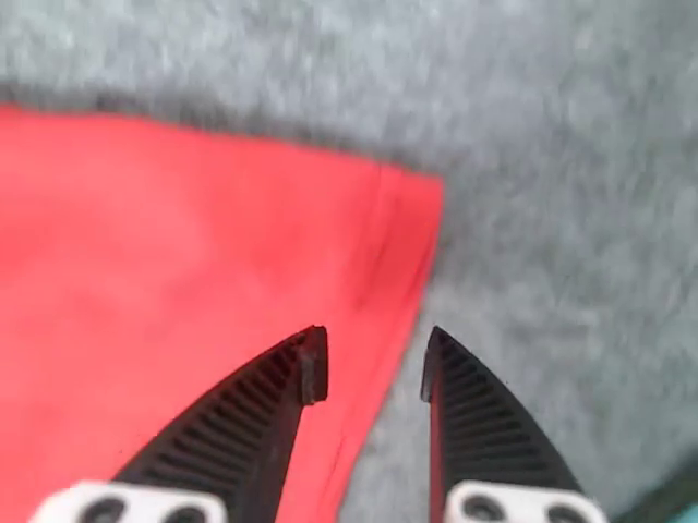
Query: farther from camera: the surface at [172, 364] or the surface at [422, 22]?
Result: The surface at [172, 364].
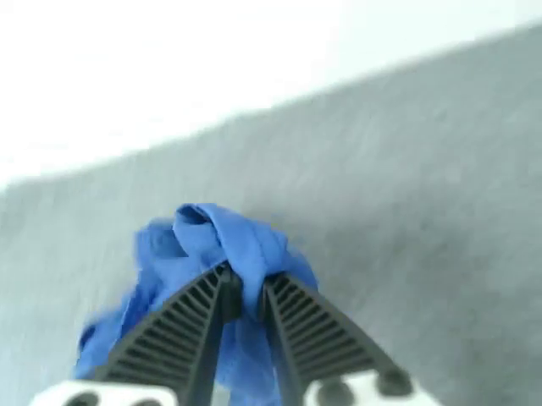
Query: farther from camera: the surface at [462, 325] or the surface at [76, 289]?
Result: The surface at [76, 289].
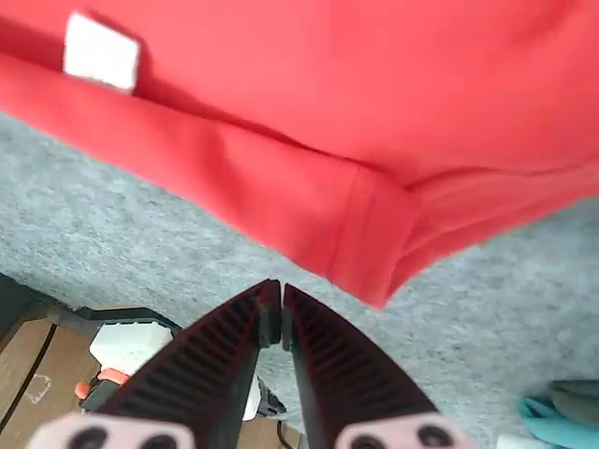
Query: farther from camera: the surface at [522, 336] or the surface at [507, 377]?
Result: The surface at [507, 377].
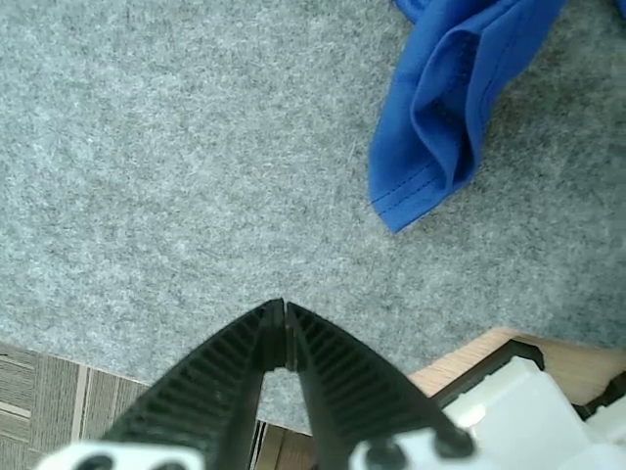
Query: farther from camera: the surface at [223, 191] or the surface at [454, 157]?
Result: The surface at [223, 191].
